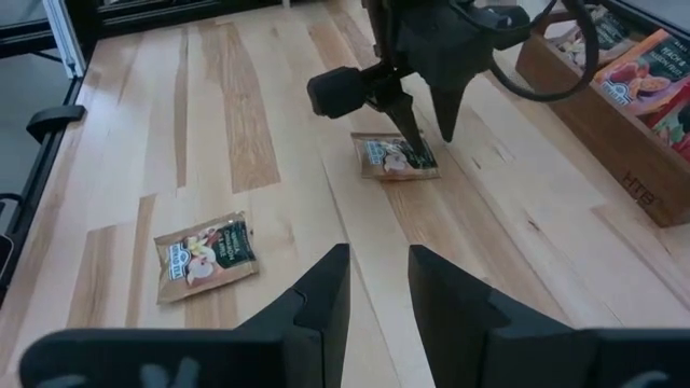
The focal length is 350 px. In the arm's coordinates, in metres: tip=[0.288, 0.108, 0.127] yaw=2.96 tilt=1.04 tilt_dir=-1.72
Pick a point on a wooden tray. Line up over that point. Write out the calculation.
Wooden tray: pixel (643, 163)
Spot straight below the gripper: (375, 368)
Error right in the picture ≈ 0.223 m
Error up in the picture ≈ 0.143 m
Picture right, in the arm's axes = (cos(yaw), sin(yaw)) = (cos(2.96), sin(2.96)) = (-0.984, 0.181)
Picture up, in the arm's axes = (-sin(yaw), cos(yaw)) = (-0.181, -0.984)
Move = error right × picture right + error up × picture up = 0.223 × (-0.984, 0.181) + 0.143 × (-0.181, -0.984) = (-0.245, -0.100) m
Goal = tip + move = (0.288, 0.108) + (-0.245, -0.100) = (0.043, 0.008) m
Distance to move = √((-0.245)² + (-0.100)²) = 0.265 m
Lined up before moving (within 0.02 m)? 0.265 ≥ 0.02, so no
